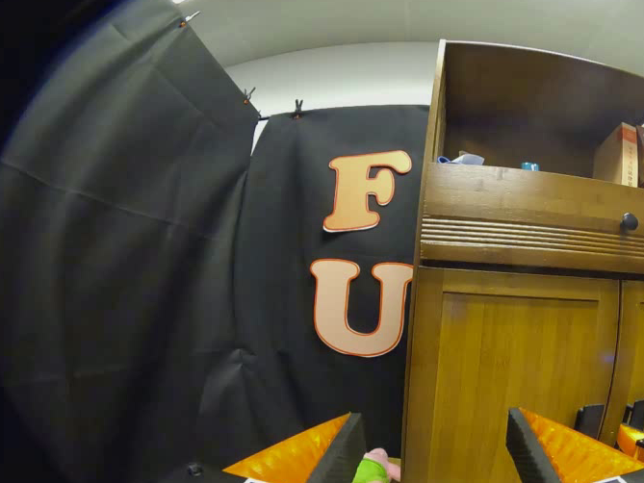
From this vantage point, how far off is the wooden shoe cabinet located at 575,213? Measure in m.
about 0.298 m

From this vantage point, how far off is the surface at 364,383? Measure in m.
about 0.850 m

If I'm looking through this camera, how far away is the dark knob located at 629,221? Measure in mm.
about 249 mm

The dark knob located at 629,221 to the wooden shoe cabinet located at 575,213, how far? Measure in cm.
about 8.2 cm

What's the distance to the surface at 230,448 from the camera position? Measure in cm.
about 74.8 cm

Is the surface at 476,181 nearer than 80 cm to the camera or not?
yes

